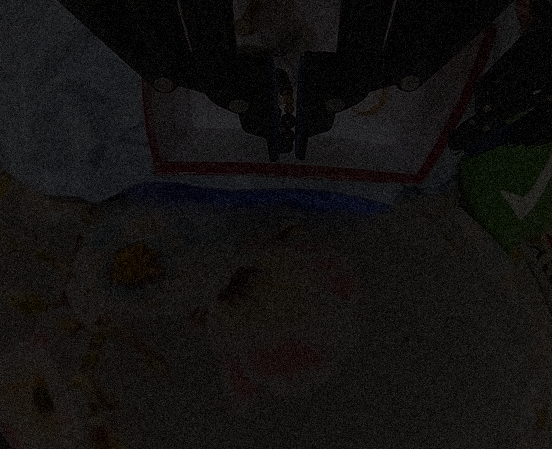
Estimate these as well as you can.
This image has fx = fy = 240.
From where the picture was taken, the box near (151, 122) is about 17 cm away.
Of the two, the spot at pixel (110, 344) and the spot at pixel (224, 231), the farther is the spot at pixel (224, 231).
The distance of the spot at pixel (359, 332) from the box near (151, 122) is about 28 cm.
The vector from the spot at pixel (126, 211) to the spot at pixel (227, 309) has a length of 20 cm.
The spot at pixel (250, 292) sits 25 cm from the camera.
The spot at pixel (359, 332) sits 22 cm from the camera.
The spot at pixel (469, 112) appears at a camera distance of 20 cm.
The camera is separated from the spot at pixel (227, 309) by 23 cm.
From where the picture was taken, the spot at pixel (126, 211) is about 29 cm away.
